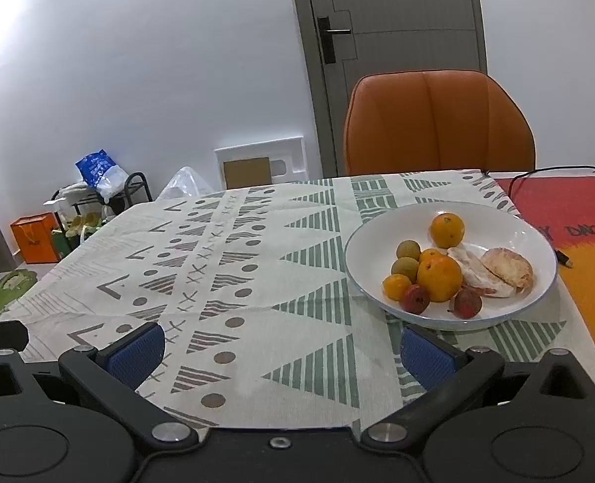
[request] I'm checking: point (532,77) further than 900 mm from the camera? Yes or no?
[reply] Yes
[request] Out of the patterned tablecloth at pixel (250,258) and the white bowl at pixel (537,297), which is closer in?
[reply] Looks like the white bowl.
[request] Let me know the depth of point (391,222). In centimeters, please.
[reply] I'd say 40.5 cm.
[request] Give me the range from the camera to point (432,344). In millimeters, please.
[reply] Estimated at 105 mm.
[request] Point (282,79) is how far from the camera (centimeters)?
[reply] Point (282,79) sits about 168.4 cm away.
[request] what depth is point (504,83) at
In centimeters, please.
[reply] Roughly 136.9 cm from the viewpoint.
